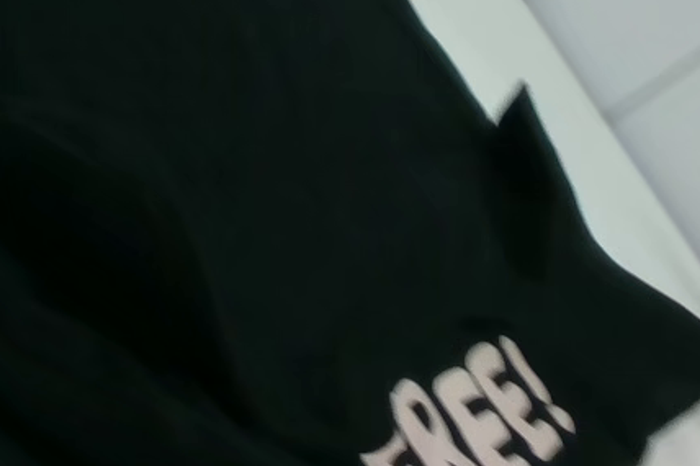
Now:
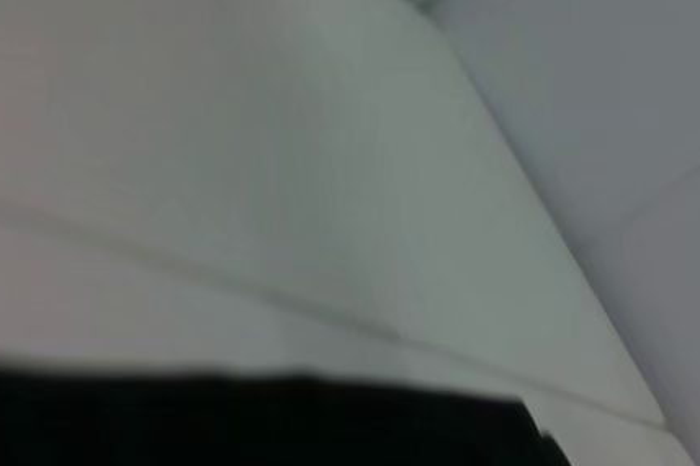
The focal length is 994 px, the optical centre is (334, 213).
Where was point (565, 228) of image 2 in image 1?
out of view
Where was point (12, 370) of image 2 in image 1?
out of view
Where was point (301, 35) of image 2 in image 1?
out of view
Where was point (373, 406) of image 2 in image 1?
out of view
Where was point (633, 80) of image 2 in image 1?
out of view
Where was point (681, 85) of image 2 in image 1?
out of view
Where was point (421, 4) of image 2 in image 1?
out of view
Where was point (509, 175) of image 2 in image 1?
out of view
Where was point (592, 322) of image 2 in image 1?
out of view
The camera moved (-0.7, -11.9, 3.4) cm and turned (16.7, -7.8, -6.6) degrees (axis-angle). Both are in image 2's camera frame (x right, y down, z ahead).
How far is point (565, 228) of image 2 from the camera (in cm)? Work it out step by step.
Match in image 1: out of view, so can't triangulate
Depth by eye ≈ 108.6 cm
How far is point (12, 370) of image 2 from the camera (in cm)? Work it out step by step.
Match in image 1: out of view, so can't triangulate
Depth by eye ≈ 34.0 cm
